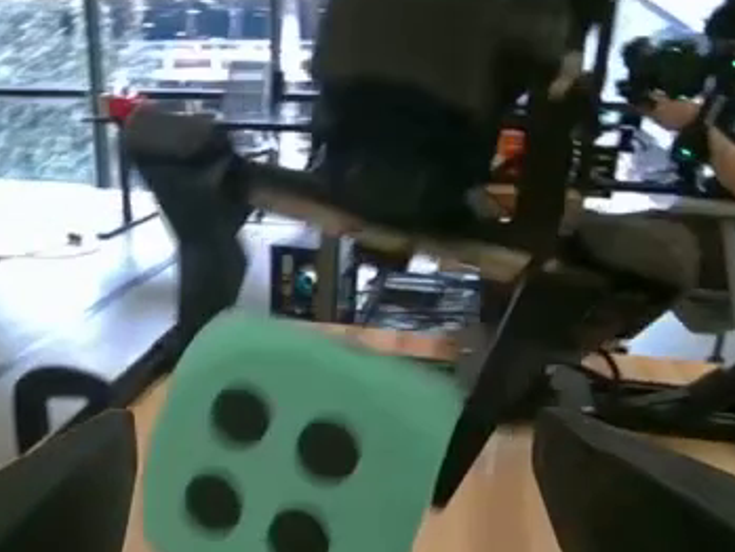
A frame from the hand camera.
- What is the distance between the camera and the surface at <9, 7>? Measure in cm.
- 482.6 cm
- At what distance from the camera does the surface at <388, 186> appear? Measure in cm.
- 21.6 cm
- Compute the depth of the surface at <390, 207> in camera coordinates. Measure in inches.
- 8.6 in
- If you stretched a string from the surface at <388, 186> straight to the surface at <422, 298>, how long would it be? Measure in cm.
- 264.9 cm
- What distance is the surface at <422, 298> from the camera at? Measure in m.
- 2.854 m
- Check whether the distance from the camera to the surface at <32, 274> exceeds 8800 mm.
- nope
